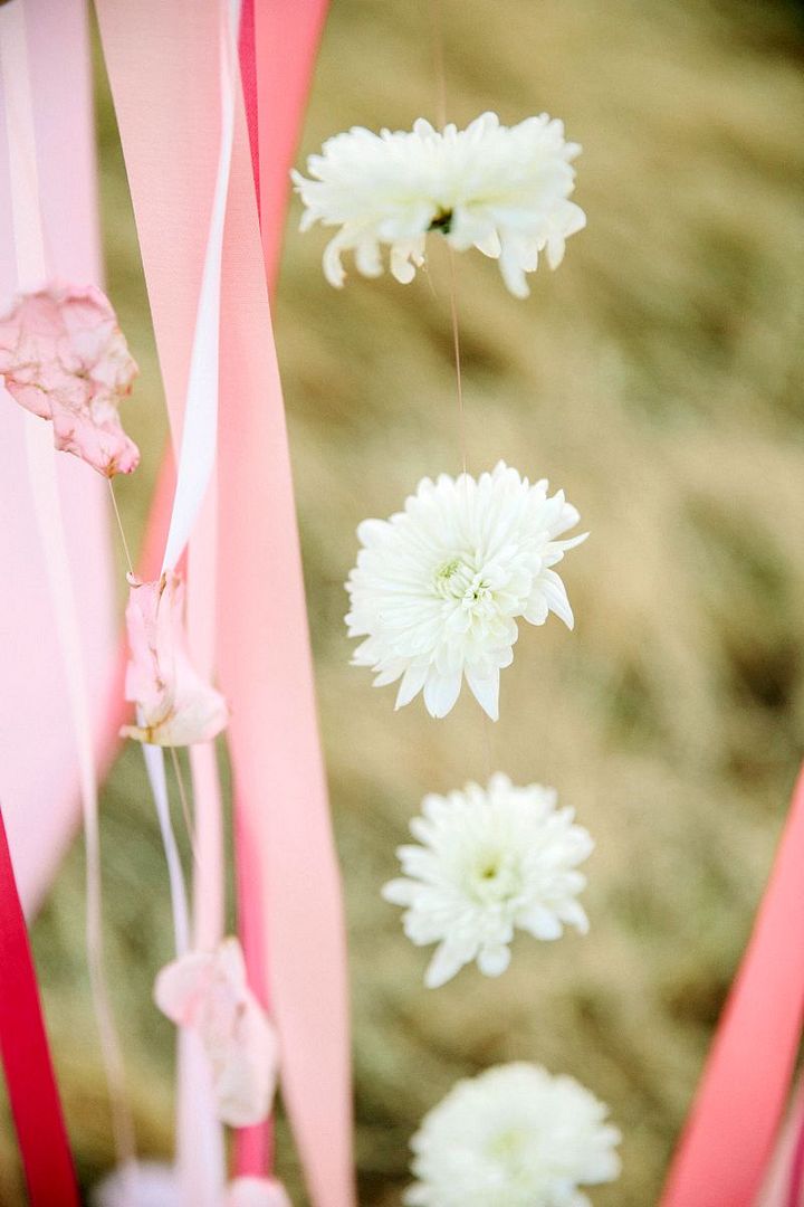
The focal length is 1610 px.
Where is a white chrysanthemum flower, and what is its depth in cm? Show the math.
Position in the image: (444, 196)
Edges: (303, 200), (573, 189)
Apparent span = sqrt((573 - 303)^2 + (200 - 189)^2) = 270 px
Actual span ≈ 6.5 cm
Depth = focal length * actual span / apparent span = 1610 * 6.5 / 270 = 38.8 cm
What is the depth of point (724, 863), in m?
0.440
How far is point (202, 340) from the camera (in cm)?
41.0
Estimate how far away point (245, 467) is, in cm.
41.9
